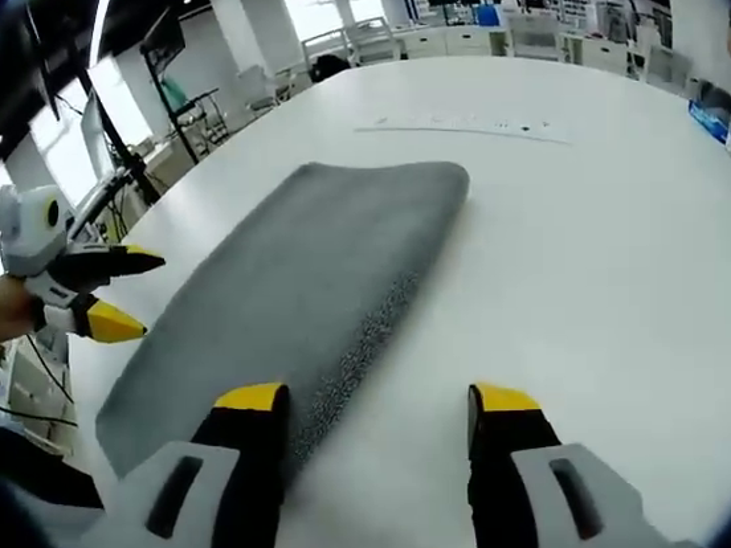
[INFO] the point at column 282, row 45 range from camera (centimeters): 311.0
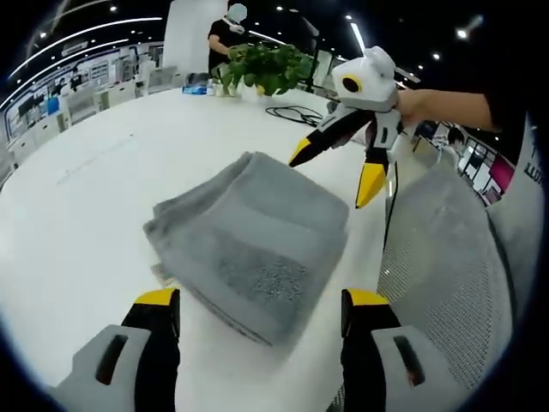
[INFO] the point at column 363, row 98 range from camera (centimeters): 17.3
